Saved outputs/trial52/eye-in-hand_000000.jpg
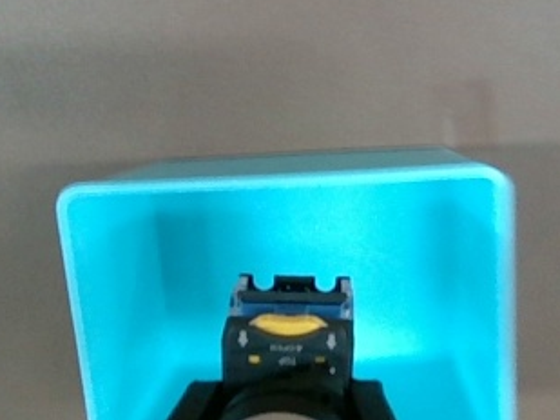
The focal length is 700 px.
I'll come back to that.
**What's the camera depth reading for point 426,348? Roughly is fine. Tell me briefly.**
Somewhere near 301 mm.

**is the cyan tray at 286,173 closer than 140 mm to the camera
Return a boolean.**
false

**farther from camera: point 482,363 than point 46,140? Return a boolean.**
false

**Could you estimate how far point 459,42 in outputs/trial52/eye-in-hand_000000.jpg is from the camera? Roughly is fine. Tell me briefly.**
266 mm or so.

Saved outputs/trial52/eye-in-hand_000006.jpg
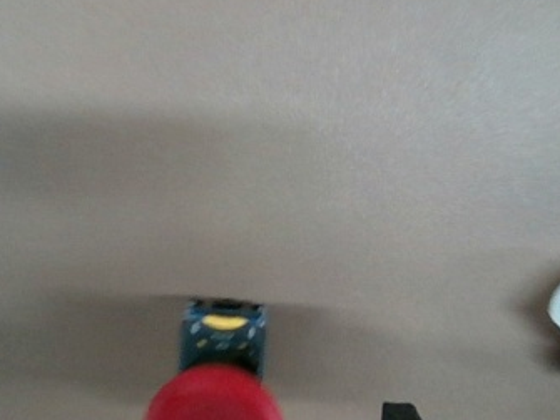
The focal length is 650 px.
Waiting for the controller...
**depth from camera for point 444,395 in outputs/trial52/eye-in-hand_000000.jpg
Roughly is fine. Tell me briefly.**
The depth is 279 mm.

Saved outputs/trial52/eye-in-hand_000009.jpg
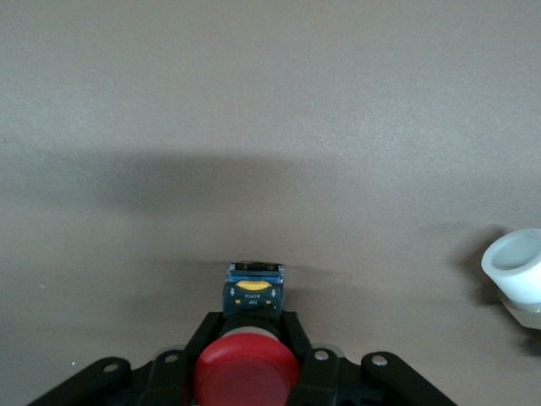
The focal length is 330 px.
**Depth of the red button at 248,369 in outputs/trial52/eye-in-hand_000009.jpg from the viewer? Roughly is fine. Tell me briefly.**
It's 110 mm away.

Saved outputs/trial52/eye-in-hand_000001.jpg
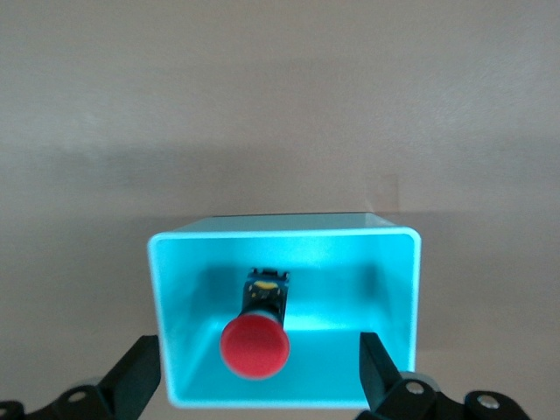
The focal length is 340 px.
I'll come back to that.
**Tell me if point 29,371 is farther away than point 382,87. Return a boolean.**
true

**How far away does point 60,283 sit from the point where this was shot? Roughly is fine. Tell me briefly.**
The camera is 267 mm from point 60,283.

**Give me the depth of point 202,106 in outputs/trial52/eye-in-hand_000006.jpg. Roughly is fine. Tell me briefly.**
About 240 mm from the camera.

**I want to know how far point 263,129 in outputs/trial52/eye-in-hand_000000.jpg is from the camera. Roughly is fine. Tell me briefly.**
About 284 mm from the camera.

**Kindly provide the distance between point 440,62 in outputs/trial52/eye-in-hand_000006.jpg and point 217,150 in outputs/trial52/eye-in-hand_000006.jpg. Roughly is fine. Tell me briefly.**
Close to 89 mm.

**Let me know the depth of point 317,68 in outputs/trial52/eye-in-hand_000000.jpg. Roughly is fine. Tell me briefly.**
274 mm from the camera.

